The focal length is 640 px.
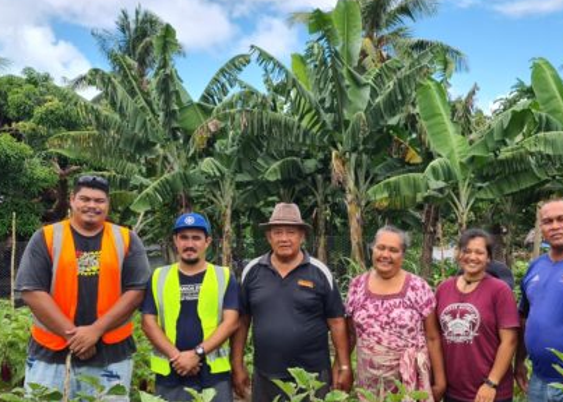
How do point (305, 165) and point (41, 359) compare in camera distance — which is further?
point (305, 165)

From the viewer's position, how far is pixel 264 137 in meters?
12.5

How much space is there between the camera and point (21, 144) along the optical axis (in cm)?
1640

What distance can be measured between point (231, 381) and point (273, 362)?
0.33 metres

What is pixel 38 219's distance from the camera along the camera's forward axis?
665 inches

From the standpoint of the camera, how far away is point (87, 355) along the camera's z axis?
327 centimetres

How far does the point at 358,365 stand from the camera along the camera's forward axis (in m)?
3.22

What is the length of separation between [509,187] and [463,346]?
8.33m

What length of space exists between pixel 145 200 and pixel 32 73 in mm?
11944

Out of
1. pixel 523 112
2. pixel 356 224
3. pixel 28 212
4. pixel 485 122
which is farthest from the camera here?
pixel 28 212

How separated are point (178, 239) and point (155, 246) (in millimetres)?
15655

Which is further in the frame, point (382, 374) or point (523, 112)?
point (523, 112)

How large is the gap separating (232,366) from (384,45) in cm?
1824

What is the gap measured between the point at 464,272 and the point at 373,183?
9.75 meters

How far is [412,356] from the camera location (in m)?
3.05

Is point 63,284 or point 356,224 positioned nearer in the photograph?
point 63,284

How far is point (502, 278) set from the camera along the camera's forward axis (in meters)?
3.53

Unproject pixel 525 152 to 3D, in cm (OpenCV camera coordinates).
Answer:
(394, -78, 1009)

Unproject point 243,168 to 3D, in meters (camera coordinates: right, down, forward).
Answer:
(-0.75, -0.66, 13.26)

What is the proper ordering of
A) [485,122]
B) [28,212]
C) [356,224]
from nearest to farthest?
[356,224], [485,122], [28,212]

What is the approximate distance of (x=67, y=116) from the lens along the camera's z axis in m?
19.4

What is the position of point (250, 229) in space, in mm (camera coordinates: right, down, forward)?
(-818, 790, 17569)

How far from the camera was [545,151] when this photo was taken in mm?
9833
